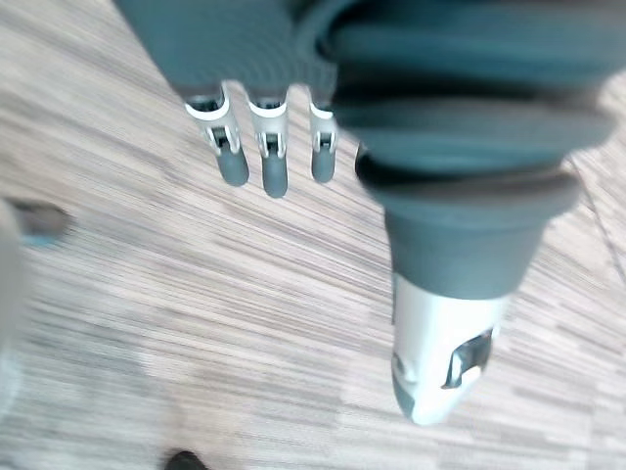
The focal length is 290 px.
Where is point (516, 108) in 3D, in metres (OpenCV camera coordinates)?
(0.037, -0.025, 0.055)

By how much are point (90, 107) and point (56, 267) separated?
0.266 metres

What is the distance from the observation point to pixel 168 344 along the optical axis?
1.681ft

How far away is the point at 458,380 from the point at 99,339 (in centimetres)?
55.1

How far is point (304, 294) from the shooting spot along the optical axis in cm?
61.4

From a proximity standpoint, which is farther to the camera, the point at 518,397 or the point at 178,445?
the point at 518,397

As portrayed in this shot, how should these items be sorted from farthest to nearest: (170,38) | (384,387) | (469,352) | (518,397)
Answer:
(518,397), (384,387), (469,352), (170,38)

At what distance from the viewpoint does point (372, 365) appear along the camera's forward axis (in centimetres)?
66.6

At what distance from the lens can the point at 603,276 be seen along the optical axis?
106.8 cm

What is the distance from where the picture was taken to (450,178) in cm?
6.1

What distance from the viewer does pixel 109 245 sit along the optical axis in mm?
487

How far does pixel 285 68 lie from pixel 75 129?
0.579m

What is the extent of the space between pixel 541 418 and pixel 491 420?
21.3cm

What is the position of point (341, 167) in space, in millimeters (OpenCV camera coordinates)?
(49, -171, 670)

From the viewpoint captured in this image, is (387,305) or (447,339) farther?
(387,305)

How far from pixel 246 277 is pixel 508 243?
0.543 metres

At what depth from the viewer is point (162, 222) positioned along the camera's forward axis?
1.699 ft

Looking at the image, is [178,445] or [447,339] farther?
[178,445]

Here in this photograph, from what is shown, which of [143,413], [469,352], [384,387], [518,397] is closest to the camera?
[469,352]

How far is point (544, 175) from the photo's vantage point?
0.061 metres

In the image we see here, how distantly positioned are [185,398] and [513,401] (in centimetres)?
86.4

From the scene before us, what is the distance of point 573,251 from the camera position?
100.3cm

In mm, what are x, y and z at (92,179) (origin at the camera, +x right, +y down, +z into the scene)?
(-372, -103, 482)
